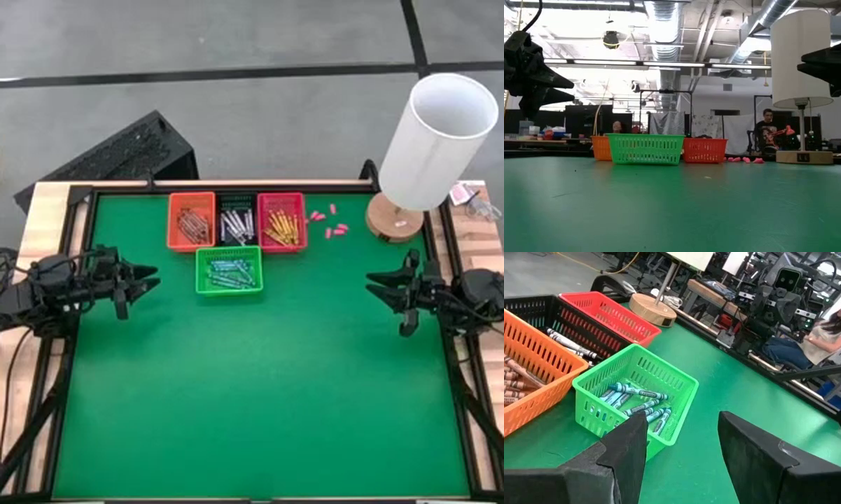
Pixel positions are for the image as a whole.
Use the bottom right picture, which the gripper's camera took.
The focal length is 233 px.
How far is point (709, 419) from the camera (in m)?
0.392
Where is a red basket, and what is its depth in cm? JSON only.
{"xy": [602, 313], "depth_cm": 47.5}
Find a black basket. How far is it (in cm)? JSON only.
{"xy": [530, 313], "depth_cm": 34.1}
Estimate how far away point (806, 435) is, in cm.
51.7
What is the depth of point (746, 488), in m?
0.079
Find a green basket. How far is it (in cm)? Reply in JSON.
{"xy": [602, 405], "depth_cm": 22.0}
